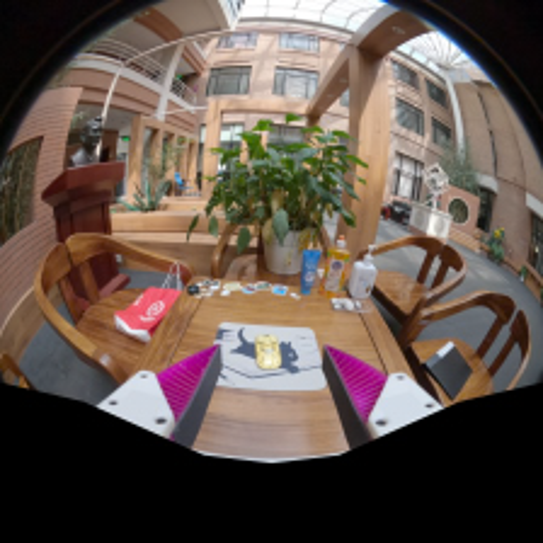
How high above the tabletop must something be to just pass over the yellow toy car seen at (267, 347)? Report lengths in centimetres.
2.3
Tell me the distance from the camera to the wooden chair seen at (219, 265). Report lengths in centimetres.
105.2
